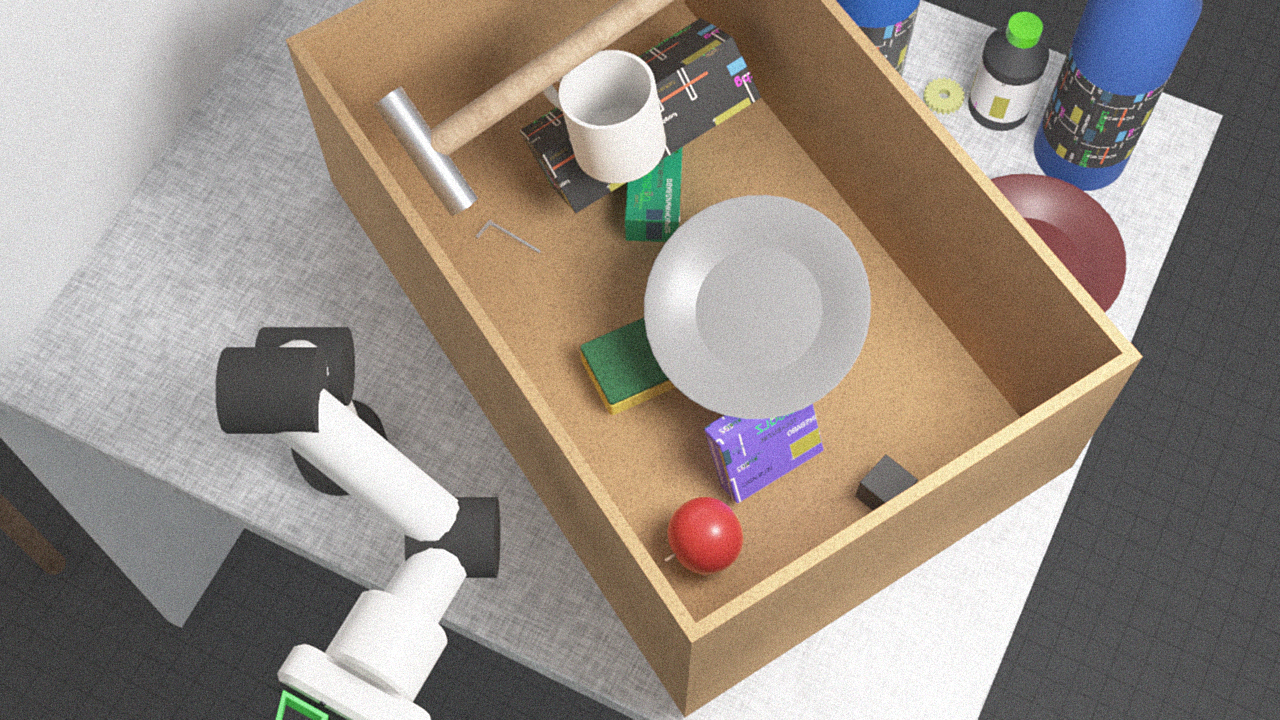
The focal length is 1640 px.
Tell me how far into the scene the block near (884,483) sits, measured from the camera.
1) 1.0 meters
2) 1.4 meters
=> 2
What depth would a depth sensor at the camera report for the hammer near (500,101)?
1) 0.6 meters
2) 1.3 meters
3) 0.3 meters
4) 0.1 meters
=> 2
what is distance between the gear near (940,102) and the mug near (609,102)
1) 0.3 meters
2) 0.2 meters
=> 1
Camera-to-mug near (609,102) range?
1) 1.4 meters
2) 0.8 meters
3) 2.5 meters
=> 1
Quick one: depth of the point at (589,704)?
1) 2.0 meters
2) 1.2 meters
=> 1
